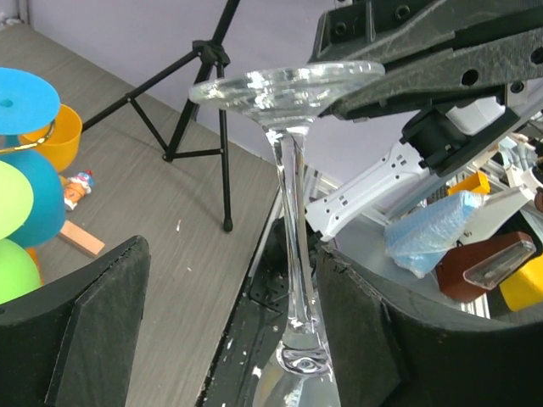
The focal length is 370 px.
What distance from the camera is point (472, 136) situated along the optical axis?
509mm

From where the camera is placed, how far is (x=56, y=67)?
764mm

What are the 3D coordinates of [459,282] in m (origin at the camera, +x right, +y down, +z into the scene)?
(0.428, 0.182, 0.873)

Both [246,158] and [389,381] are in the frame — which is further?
[246,158]

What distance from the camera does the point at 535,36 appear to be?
17.4 cm

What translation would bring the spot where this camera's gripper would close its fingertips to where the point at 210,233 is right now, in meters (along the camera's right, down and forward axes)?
(-0.103, 0.040, 0.553)

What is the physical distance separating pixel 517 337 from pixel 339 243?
31.80 inches

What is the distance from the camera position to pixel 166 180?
725 mm

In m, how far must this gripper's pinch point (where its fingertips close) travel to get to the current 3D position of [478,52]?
0.141

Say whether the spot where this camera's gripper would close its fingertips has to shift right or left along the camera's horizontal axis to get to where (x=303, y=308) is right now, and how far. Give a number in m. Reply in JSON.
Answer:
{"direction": "right", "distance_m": 0.028}

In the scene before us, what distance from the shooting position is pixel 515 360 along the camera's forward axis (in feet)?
0.158

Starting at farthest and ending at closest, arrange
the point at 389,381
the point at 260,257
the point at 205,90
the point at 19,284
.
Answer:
1. the point at 260,257
2. the point at 19,284
3. the point at 205,90
4. the point at 389,381

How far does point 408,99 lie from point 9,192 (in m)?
0.253

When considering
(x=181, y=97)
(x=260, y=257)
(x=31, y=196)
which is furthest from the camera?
(x=181, y=97)

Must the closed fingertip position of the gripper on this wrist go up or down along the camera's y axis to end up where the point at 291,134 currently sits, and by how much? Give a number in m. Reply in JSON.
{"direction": "up", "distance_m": 0.043}

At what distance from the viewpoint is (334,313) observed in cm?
11.6

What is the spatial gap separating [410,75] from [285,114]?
0.071 metres

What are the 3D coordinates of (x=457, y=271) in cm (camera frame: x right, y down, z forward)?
(42.7, 15.8, 88.0)

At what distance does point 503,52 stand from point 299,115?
4.51 inches

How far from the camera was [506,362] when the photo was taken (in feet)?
0.163

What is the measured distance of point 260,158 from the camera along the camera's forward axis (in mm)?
891

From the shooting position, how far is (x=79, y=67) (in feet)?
2.606

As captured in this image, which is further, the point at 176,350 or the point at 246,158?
the point at 246,158

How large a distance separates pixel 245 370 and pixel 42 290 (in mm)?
554

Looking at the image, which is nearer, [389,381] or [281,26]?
[389,381]

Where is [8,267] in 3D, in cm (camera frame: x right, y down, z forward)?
(-20.8, 5.1, 27.1)

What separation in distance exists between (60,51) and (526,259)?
1.121 meters
